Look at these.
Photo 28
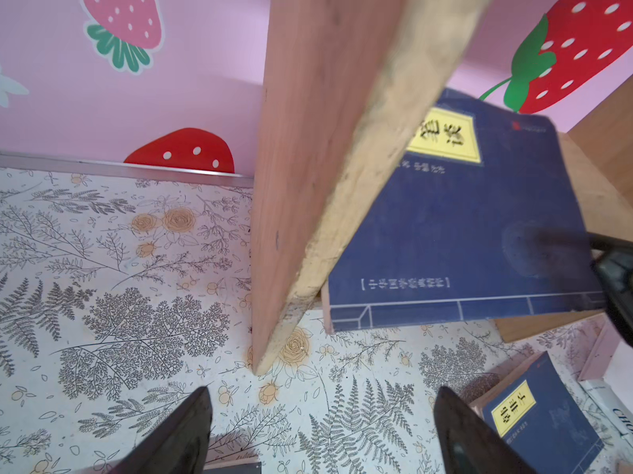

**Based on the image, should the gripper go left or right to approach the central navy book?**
right

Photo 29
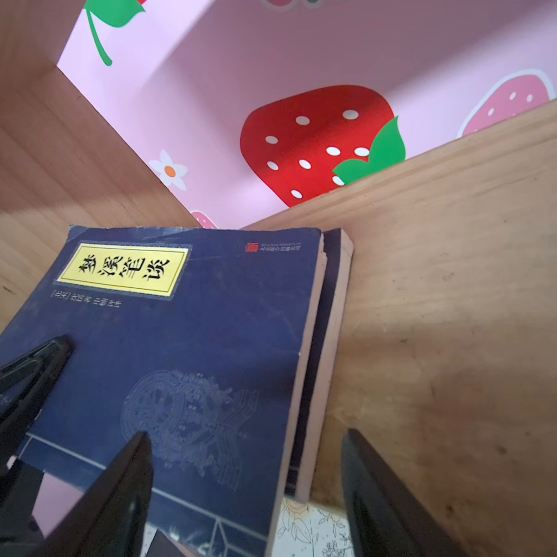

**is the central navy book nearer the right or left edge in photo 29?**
left

